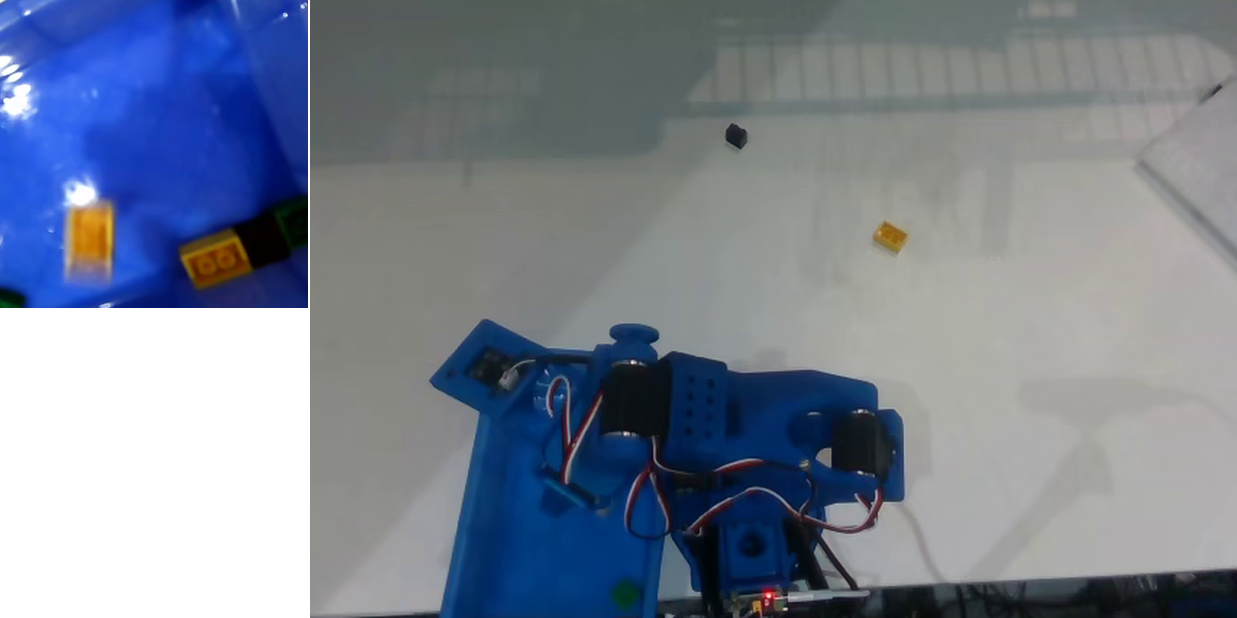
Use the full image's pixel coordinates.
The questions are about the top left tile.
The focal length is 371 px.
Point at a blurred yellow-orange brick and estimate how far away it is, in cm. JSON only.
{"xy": [89, 240], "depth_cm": 19.5}
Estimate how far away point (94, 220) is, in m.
0.193
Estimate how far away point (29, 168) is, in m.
0.195
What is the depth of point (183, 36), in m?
0.175
